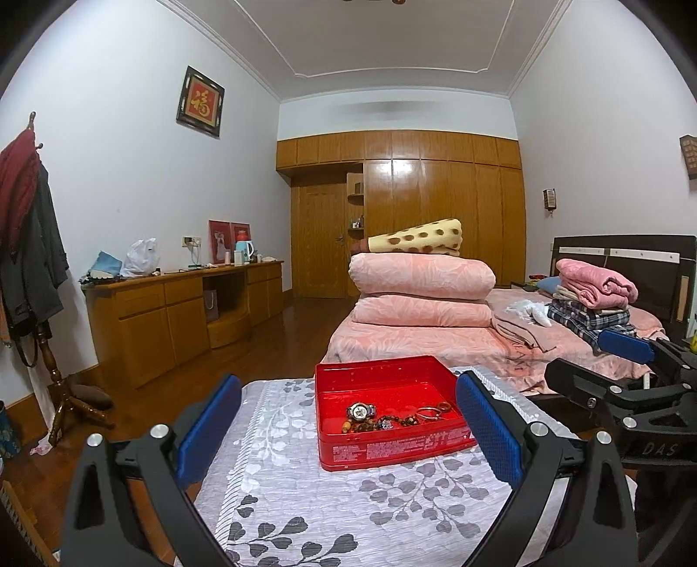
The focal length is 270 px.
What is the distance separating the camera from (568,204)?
196.8 cm

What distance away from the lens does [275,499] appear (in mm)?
249

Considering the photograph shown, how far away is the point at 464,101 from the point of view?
2.91 meters

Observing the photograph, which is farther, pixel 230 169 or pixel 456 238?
pixel 230 169

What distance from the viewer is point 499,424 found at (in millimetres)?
72

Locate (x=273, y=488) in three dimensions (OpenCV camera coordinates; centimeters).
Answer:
(-9.5, 24.2, 26.7)

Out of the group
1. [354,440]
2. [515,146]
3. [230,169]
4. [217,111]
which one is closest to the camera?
[354,440]

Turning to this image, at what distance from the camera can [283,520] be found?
0.22 meters

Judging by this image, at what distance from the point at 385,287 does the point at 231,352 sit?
54.03 inches

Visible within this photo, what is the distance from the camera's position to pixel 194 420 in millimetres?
74

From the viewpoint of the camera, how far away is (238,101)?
2.40 metres

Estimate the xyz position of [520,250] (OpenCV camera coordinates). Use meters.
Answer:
(2.364, -0.646, 3.104)

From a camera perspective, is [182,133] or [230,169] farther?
[230,169]

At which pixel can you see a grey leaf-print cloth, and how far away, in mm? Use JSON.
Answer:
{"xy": [305, 502], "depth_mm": 249}

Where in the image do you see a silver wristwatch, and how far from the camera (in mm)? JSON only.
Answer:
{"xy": [360, 410], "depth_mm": 425}

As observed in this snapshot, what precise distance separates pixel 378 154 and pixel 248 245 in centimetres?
217.9

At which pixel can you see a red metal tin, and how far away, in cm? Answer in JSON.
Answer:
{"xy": [392, 454], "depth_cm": 31.4}

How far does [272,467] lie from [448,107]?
4.31m

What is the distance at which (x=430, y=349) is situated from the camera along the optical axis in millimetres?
938

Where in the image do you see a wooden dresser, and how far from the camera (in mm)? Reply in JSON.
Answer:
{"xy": [183, 310], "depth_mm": 1552}

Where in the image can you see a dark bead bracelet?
(389, 421)

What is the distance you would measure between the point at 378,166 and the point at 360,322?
286.6 centimetres

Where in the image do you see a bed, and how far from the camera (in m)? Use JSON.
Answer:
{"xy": [436, 345], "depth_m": 0.964}
